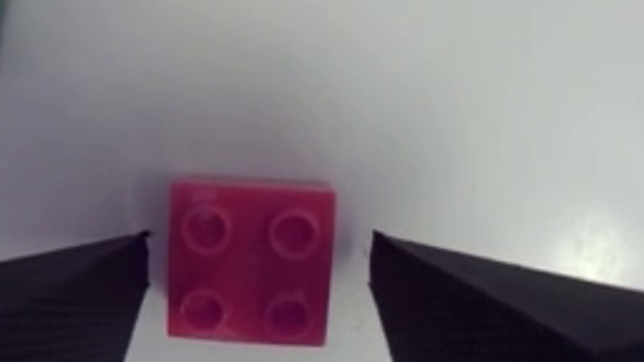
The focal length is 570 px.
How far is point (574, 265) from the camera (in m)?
0.121
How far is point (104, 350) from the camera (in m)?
0.097
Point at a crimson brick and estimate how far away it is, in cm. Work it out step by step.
Location: (250, 292)
Opposite edges: (167, 256), (331, 265)
Apparent size = sqrt((331 - 167)**2 + (265 - 256)**2) = 164 px
Actual size ~ 3.1 cm
Depth = focal length * actual size / apparent size = 570 * 3.1 / 164 = 10.8 cm
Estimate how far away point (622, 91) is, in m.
0.123
